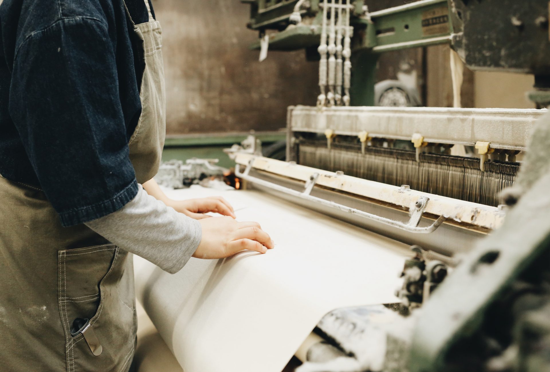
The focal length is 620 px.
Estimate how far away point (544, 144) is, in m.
0.870
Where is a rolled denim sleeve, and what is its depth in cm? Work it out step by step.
Pixel: (74, 119)
Edges: (55, 22), (92, 218)
Size in pixels = sqrt((92 - 55)**2 + (218 - 22)**2) = 199 px
True size ~ 38.4 cm
Distance = focal length * true size / size in pixels = 620 * 38.4 / 199 = 119.6 cm
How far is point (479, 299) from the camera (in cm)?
77.0
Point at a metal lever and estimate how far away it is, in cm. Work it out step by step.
Pixel: (345, 209)
Edges: (235, 174), (438, 227)
Size in pixels = sqrt((438 - 235)**2 + (227 - 174)**2) = 210 px
True size ~ 53.2 cm
Distance = focal length * true size / size in pixels = 620 * 53.2 / 210 = 157.1 cm
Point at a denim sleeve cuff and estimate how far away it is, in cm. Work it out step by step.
Pixel: (99, 207)
Edges: (61, 223), (137, 189)
Size in pixels = sqrt((137 - 61)**2 + (223 - 189)**2) = 83 px
True size ~ 16.4 cm
Distance = focal length * true size / size in pixels = 620 * 16.4 / 83 = 122.5 cm
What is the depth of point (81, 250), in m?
1.425
